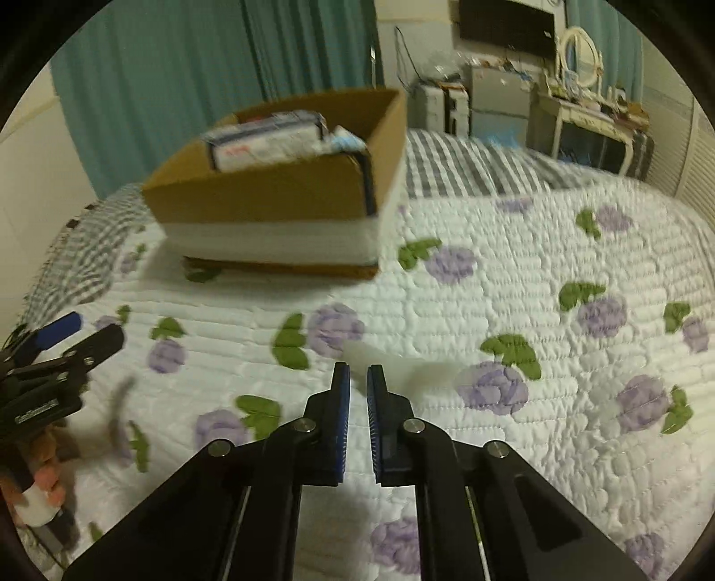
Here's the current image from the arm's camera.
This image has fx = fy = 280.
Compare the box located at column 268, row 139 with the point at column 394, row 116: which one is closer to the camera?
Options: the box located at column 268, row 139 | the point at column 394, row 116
the point at column 394, row 116
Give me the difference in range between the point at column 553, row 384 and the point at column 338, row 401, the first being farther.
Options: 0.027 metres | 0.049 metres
0.049 metres
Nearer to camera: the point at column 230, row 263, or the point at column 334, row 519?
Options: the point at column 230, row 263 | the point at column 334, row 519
the point at column 334, row 519
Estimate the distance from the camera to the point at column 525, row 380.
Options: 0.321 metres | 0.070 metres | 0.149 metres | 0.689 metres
0.149 metres
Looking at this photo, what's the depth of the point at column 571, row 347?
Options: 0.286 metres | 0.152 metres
0.152 metres
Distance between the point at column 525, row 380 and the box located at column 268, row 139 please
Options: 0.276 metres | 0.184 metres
0.276 metres
